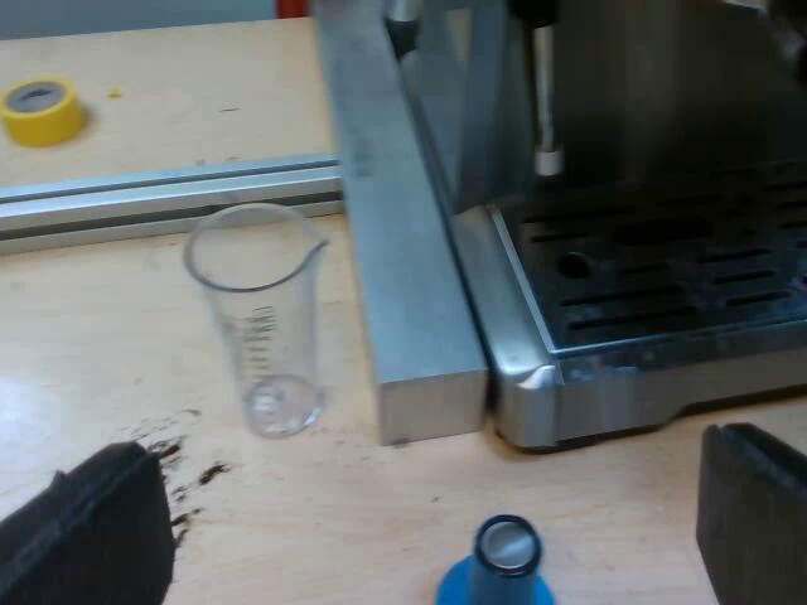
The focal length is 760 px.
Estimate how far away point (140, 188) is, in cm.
48.7
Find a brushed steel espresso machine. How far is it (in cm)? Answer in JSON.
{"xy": [593, 378], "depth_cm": 35.1}
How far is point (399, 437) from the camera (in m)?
0.387
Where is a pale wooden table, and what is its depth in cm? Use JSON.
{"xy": [126, 378], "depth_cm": 41.8}
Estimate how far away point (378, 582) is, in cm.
34.1
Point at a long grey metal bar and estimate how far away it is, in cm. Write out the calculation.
Position in the image: (404, 251)
Endpoints: (348, 223), (440, 208)
Apparent size = sqrt((440 - 348)**2 + (223 - 208)**2) = 93 px
Actual size ~ 5.3 cm
Depth = focal length * actual size / apparent size = 760 * 5.3 / 93 = 43.3 cm
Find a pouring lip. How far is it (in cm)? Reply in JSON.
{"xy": [315, 252], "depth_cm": 31.2}
